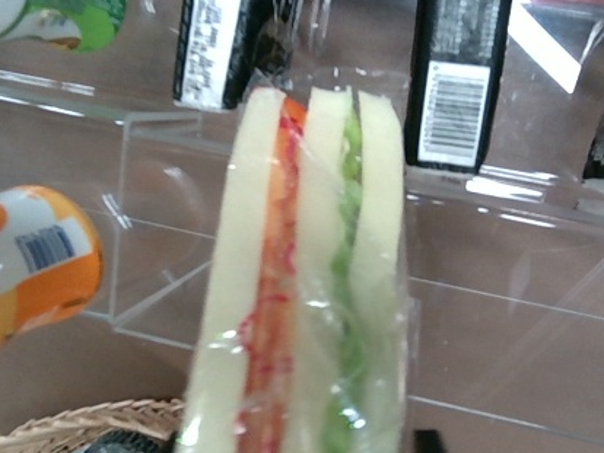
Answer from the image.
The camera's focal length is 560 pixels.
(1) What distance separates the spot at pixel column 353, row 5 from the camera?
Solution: about 30.6cm
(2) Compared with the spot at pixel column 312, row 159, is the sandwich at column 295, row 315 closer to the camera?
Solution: yep
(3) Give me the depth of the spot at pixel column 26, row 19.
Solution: about 20.6cm
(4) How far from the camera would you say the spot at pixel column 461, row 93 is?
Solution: about 18.4cm
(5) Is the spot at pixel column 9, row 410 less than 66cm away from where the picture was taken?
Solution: yep
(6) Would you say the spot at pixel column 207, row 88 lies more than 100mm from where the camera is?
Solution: yep
